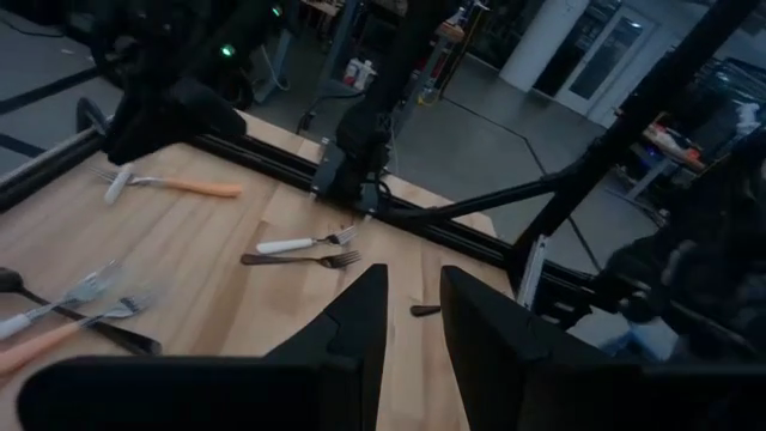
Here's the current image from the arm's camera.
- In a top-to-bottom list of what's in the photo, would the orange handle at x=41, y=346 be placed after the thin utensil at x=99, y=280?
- Yes
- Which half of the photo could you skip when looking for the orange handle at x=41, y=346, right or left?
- Right
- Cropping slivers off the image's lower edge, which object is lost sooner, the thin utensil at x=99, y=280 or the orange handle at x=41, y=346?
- The orange handle
